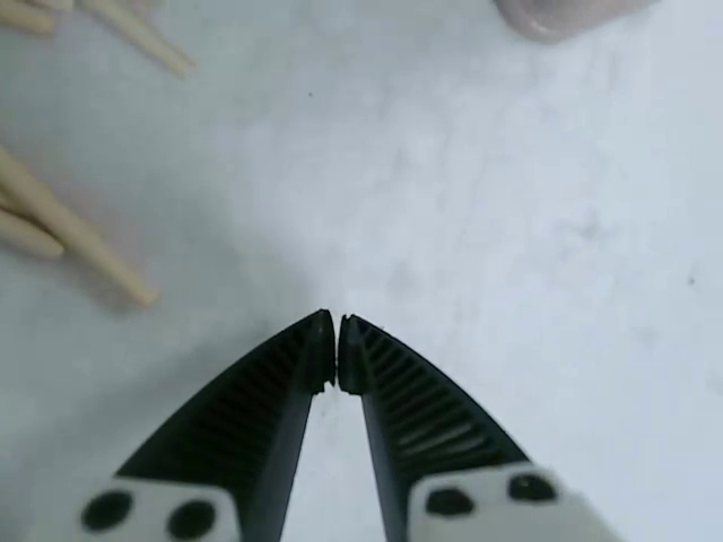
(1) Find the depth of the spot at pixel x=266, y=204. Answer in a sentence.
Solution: I'd say 15.6 centimeters.
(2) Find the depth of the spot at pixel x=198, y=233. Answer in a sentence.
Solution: I'd say 14.9 centimeters.
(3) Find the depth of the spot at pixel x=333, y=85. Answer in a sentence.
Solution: I'd say 16.2 centimeters.
